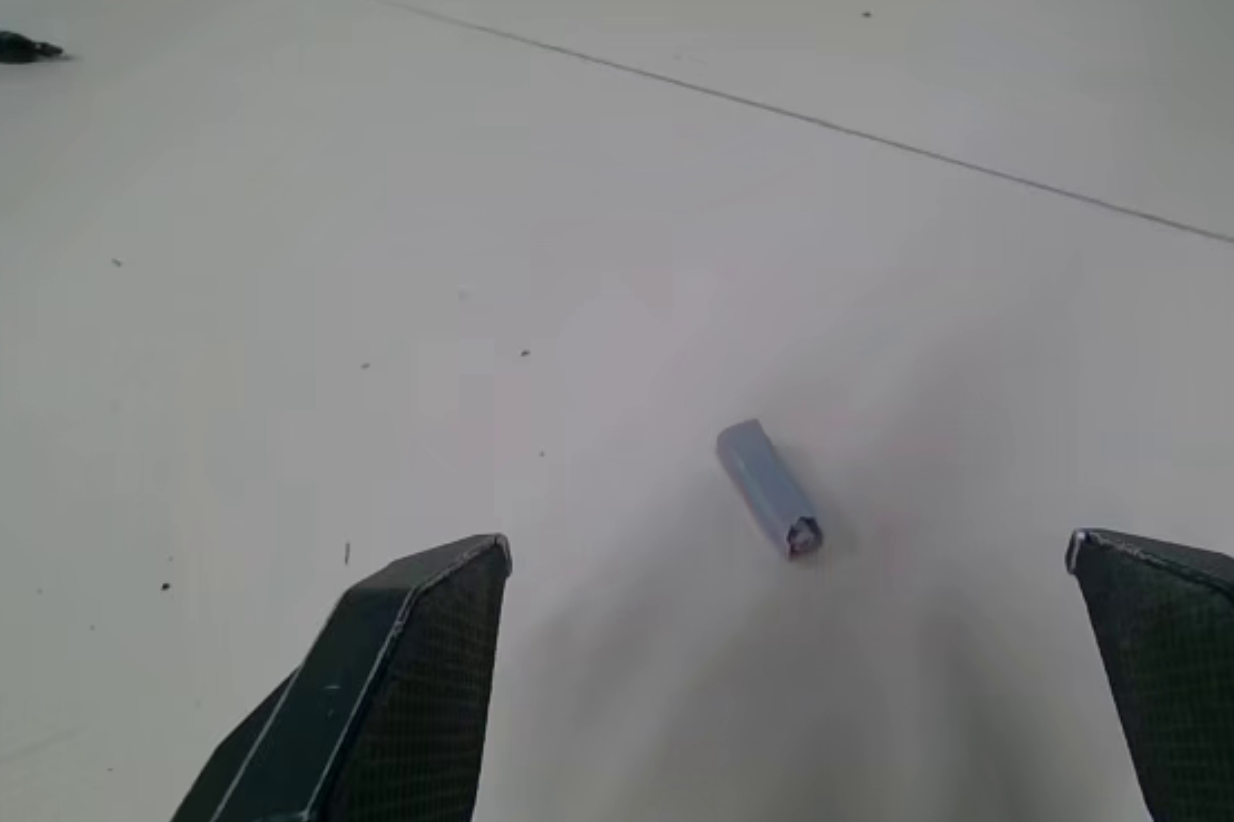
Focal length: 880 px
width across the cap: 1 cm
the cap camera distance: 17 cm
